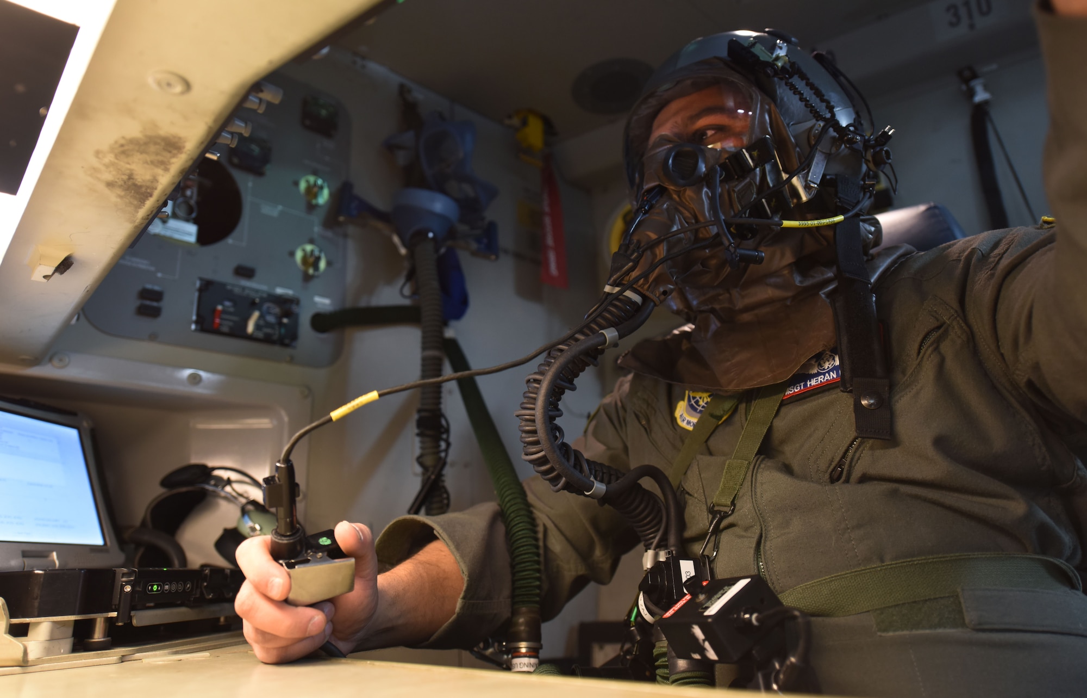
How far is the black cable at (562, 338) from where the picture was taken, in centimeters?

78.5 cm.

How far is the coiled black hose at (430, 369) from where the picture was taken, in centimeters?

118.8 cm.

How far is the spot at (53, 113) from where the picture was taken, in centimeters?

56.3 cm.

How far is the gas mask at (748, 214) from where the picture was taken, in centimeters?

81.8 cm.

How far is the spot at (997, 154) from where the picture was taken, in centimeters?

132.7 cm.

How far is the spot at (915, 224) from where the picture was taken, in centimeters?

104.5 cm.

